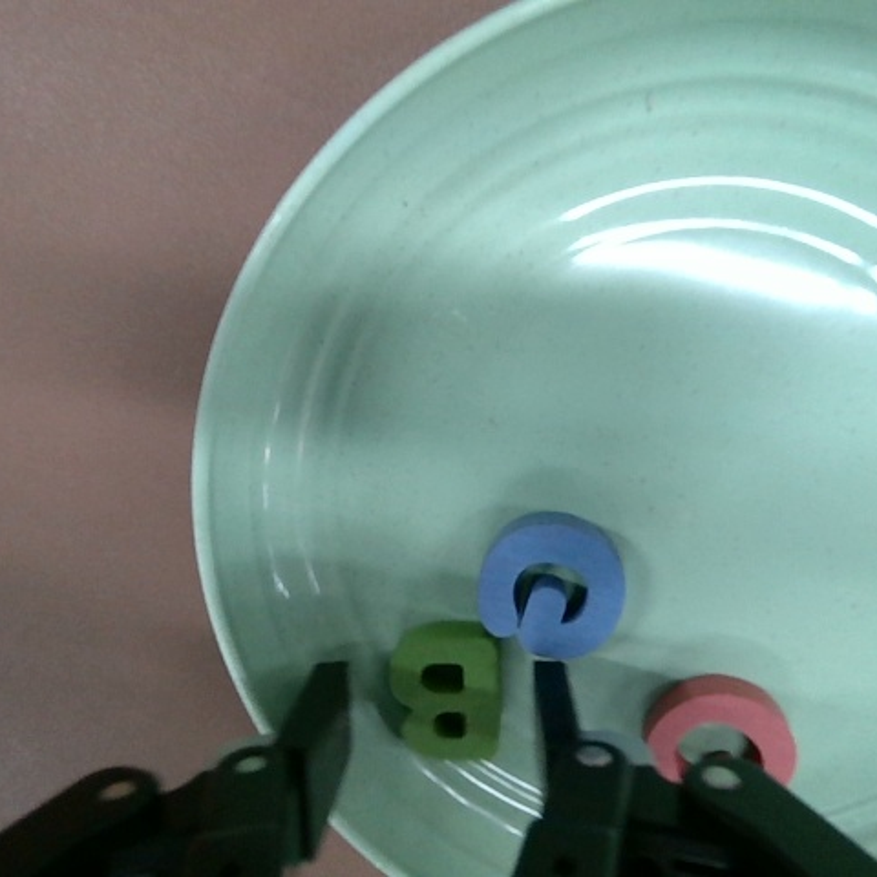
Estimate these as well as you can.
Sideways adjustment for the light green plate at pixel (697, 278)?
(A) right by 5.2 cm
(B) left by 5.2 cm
(A) right by 5.2 cm
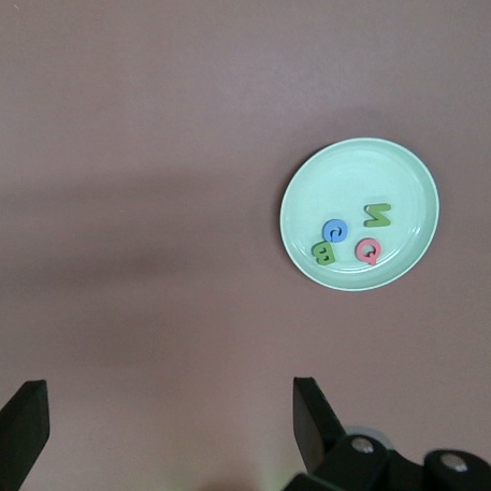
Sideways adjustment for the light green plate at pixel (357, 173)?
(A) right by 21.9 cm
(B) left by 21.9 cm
(A) right by 21.9 cm
